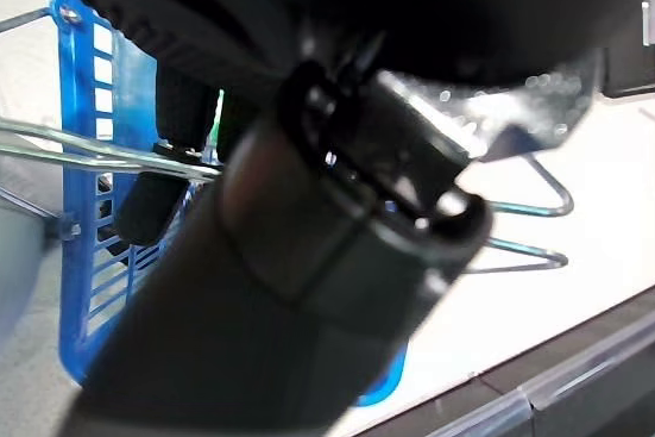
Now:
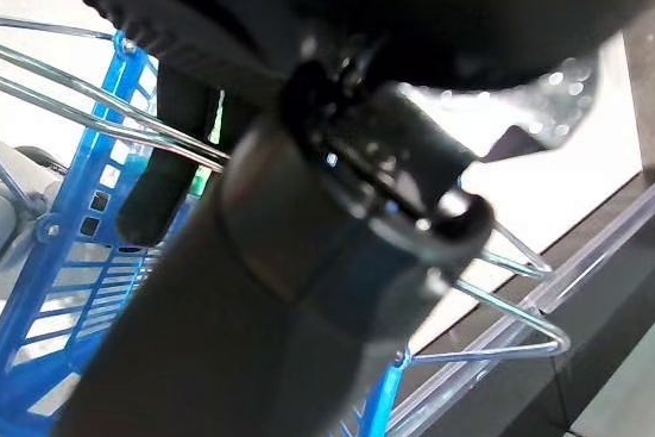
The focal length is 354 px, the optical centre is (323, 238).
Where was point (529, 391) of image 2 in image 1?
out of view
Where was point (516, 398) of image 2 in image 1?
out of view
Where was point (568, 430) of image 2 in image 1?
out of view
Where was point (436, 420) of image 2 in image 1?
out of view
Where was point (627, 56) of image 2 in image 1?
out of view
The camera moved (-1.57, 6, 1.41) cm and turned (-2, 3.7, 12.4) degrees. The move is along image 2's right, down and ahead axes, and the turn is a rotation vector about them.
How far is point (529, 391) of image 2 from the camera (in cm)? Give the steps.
Same point in image 1: out of view, so can't triangulate
Depth ≈ 66.9 cm
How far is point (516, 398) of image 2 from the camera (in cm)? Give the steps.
Same point in image 1: out of view, so can't triangulate
Depth ≈ 65.3 cm
